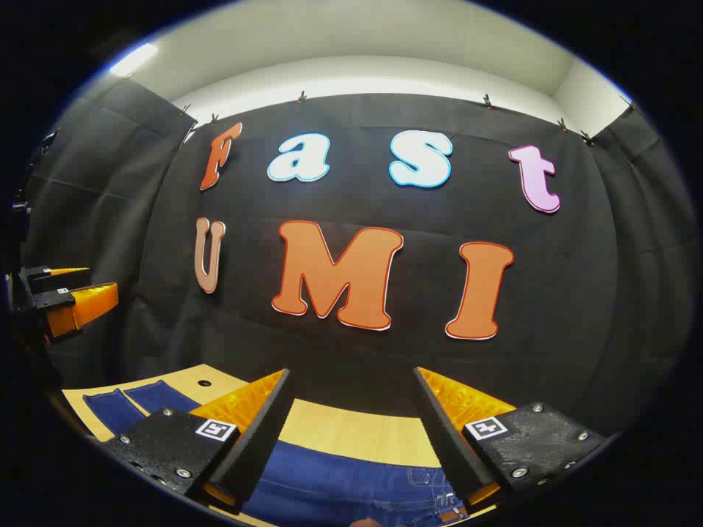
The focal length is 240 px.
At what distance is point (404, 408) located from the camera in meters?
0.62

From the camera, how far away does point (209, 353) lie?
2.504ft

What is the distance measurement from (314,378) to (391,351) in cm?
28.0

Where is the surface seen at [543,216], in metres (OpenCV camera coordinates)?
(0.601, -0.172, 0.542)

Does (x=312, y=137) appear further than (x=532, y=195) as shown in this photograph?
Yes

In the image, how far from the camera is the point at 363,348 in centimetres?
64.0

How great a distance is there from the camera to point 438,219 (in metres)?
0.60

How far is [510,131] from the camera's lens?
558 mm

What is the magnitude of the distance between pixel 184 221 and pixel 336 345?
80.3cm

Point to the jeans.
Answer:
(332, 476)

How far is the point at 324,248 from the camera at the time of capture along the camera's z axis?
0.65 m

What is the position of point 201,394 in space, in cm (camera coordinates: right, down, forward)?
(-50.6, 49.8, 55.3)

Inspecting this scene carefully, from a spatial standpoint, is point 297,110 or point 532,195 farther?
point 297,110

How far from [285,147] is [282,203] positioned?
9.86 inches

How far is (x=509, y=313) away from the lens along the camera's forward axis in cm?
56.3

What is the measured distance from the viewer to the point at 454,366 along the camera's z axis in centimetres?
59.4

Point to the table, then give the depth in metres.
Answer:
(354, 432), 0.527 metres

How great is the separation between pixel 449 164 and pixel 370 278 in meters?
0.45
